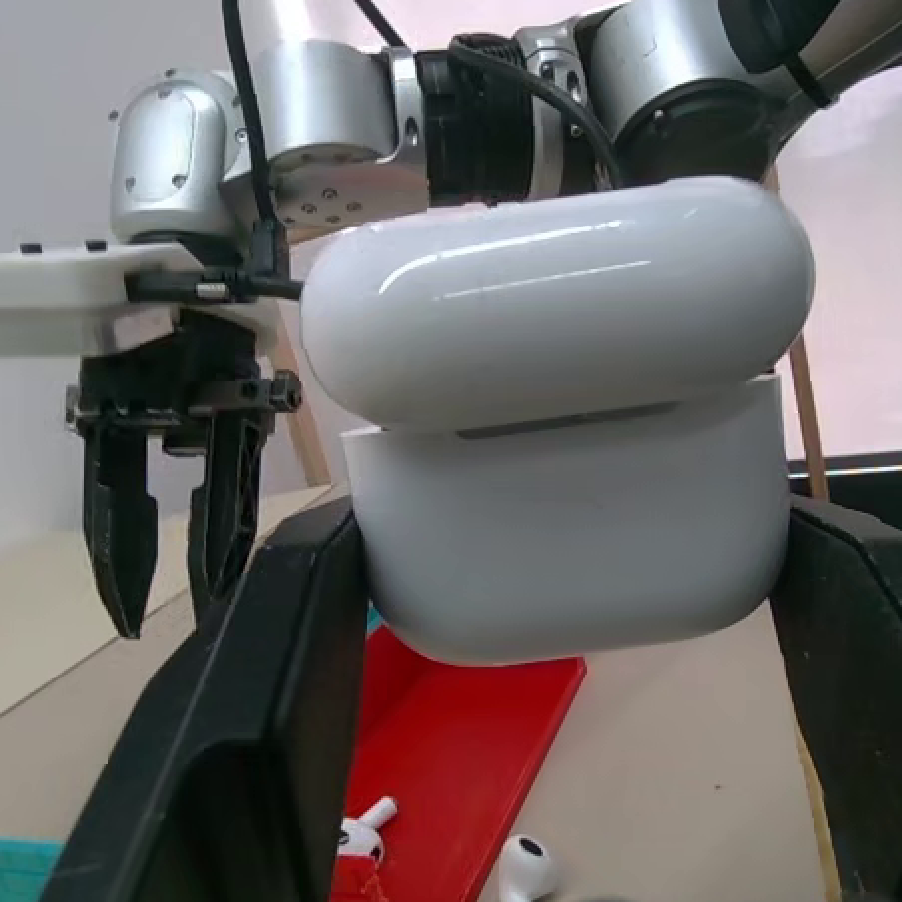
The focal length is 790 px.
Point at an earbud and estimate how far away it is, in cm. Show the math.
Position in the image: (527, 875)
Edges: (499, 884), (557, 884)
Size in the image = 557 − 499 = 58 px
True size ≈ 1.4 cm
Depth = focal length × true size / size in the image = 790 × 1.4 / 58 = 19.1 cm
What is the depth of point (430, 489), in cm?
8.4
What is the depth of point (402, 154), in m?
0.267
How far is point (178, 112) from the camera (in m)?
0.261
